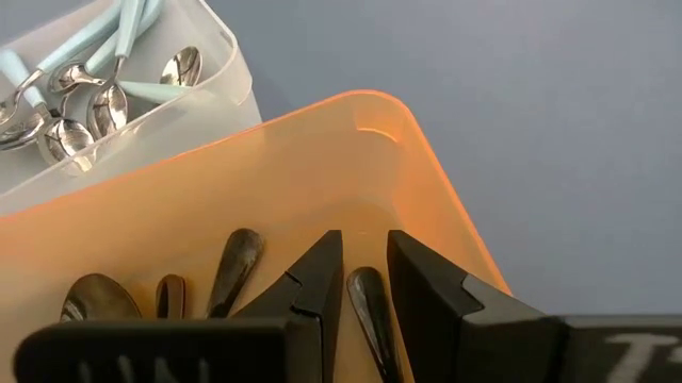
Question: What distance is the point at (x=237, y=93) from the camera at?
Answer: 152 millimetres

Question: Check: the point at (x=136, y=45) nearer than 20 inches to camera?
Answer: yes

